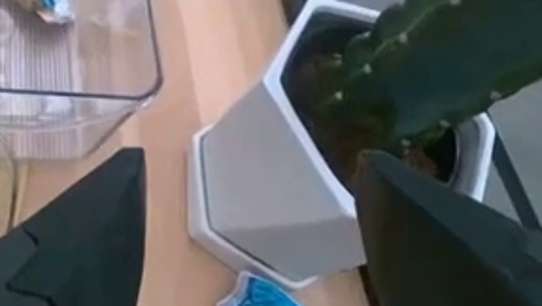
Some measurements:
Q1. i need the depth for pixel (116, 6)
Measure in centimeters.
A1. It's roughly 44.9 cm from the lens.

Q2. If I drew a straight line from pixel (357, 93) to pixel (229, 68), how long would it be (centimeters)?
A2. Best guess: 19.5 cm.

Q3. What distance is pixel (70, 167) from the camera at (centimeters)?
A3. The depth is 37.8 cm.

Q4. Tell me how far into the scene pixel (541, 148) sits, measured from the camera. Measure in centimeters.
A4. I'd estimate 206.5 cm.

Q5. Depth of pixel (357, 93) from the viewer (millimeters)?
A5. Roughly 297 mm from the viewpoint.

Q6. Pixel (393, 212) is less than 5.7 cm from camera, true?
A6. no

